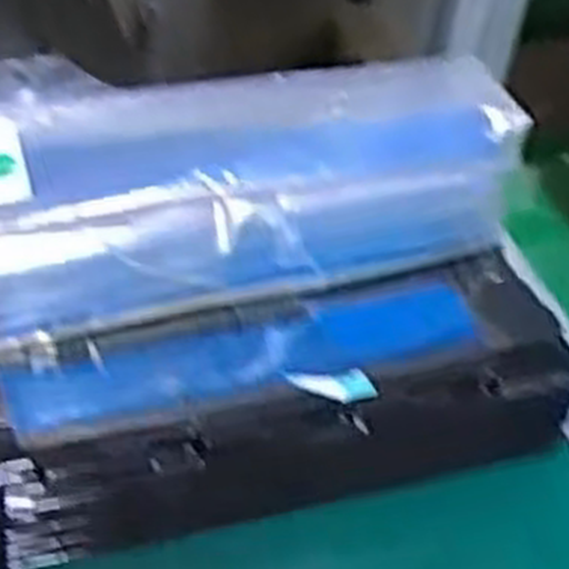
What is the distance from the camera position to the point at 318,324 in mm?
562

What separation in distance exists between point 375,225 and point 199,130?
0.091 m

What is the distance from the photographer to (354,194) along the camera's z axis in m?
0.527

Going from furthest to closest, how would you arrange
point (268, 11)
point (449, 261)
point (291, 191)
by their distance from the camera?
point (268, 11)
point (449, 261)
point (291, 191)

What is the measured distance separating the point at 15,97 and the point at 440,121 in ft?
0.623

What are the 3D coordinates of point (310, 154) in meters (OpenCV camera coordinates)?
(0.012, -0.057, 0.522)

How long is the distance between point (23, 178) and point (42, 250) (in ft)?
0.107

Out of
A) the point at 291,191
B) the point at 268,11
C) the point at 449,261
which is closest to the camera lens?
the point at 291,191

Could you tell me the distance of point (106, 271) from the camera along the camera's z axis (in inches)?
19.61

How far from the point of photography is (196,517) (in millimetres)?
496

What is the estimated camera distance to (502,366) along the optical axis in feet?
1.769

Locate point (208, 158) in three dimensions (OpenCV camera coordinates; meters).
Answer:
(-0.032, -0.054, 0.502)

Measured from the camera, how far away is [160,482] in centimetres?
48.6

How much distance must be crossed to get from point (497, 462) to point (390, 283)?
0.322ft

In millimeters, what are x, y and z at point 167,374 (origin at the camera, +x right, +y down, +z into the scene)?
(-54, 41, 540)

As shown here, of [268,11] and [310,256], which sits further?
[268,11]

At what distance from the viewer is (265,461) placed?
49.3cm

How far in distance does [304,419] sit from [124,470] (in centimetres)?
8.0

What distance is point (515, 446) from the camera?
0.560 m

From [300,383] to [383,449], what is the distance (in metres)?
0.047

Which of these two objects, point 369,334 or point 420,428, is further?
point 369,334

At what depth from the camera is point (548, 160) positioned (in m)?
0.857
